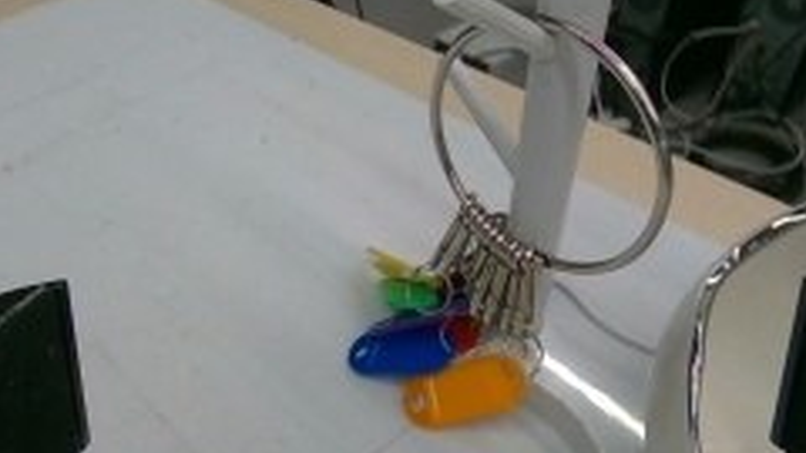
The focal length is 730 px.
The yellow tag at (455,397) is roughly 21 mm across.
The length of the yellow tag at (455,397) is about 47 mm.
The distance from the camera to the yellow tag at (455,397) comes out to 268 mm.
